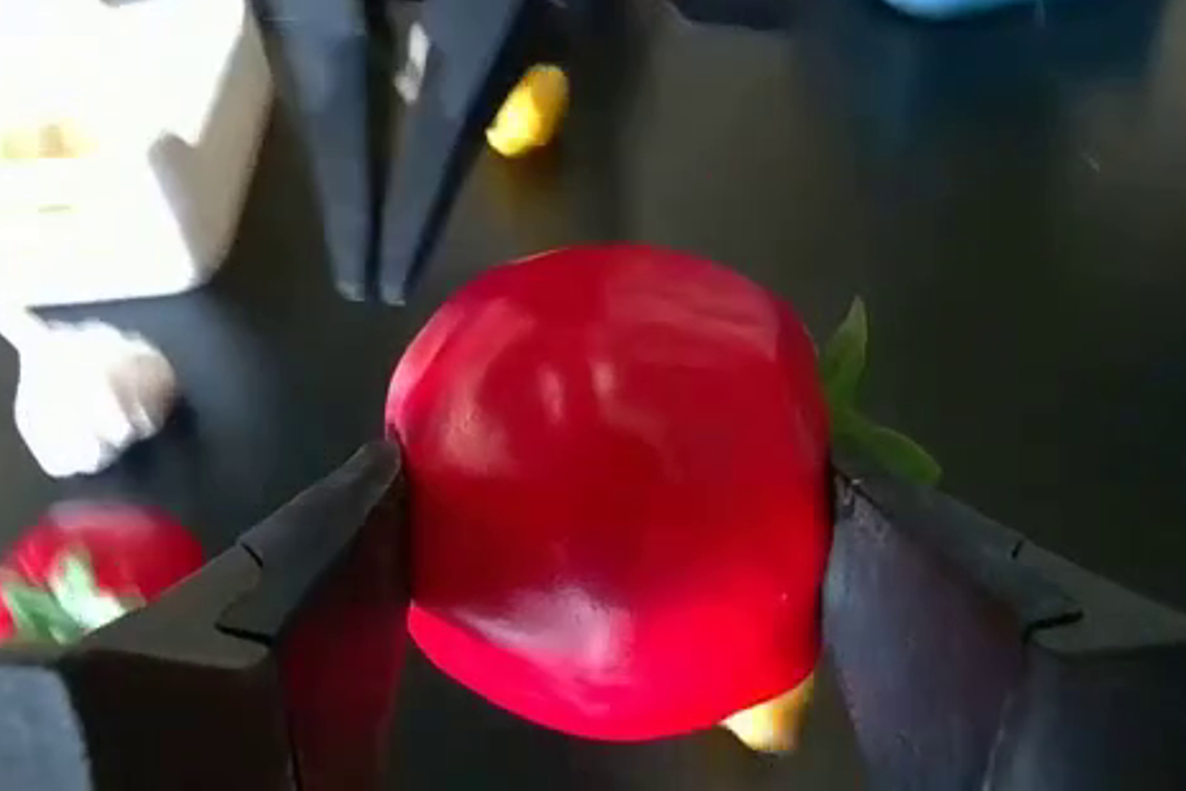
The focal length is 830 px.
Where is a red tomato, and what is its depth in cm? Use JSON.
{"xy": [610, 422], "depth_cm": 9.3}
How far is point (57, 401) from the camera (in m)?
0.314
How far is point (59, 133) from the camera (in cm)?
42.6
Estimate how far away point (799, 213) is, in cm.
38.0
